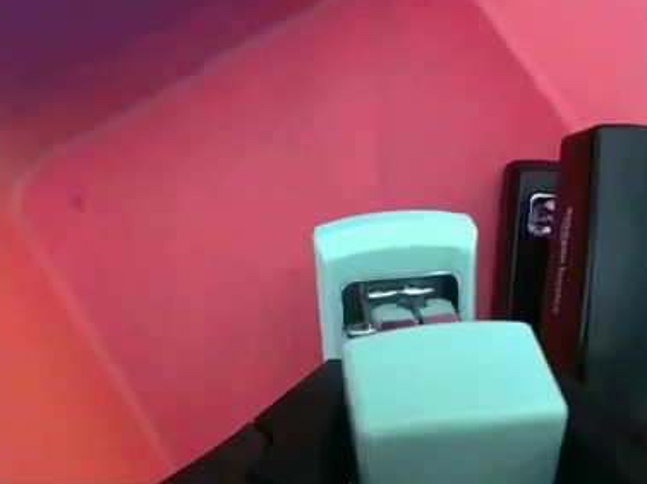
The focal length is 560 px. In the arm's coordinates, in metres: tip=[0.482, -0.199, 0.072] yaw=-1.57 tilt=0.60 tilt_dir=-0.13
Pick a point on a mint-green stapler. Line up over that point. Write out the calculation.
Mint-green stapler: at (411, 369)
Spot straight below the gripper: (425, 373)
Error right in the image ≈ -0.008 m
Error up in the image ≈ -0.001 m
Image right, in the arm's axes = (cos(yaw), sin(yaw)) = (cos(-1.57), sin(-1.57)) = (0.001, -1.000)
Image up, in the arm's axes = (-sin(yaw), cos(yaw)) = (1.000, 0.001)
Move = error right · image right + error up · image up = -0.008 · (0.001, -1.000) + (-0.001) · (1.000, 0.001) = (-0.001, 0.008) m
Goal = tip + move = (0.482, -0.199) + (-0.001, 0.008) = (0.481, -0.191) m
Distance to move = √((-0.001)² + 0.008²) = 0.008 m
Lined up already (within 0.02 m)? 0.008 < 0.02, so yes
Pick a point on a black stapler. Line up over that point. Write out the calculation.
Black stapler: at (627, 248)
Spot straight below the gripper: (425, 373)
Error right in the image ≈ 0.048 m
Error up in the image ≈ 0.030 m
Image right, in the arm's axes = (cos(yaw), sin(yaw)) = (cos(-1.57), sin(-1.57)) = (0.001, -1.000)
Image up, in the arm's axes = (-sin(yaw), cos(yaw)) = (1.000, 0.001)
Move = error right · image right + error up · image up = 0.048 · (0.001, -1.000) + 0.030 · (1.000, 0.001) = (0.030, -0.048) m
Goal = tip + move = (0.482, -0.199) + (0.030, -0.048) = (0.512, -0.247) m
Distance to move = √(0.030² + (-0.048)²) = 0.057 m
Lined up already (within 0.02 m)? 0.057 ≥ 0.02, so no
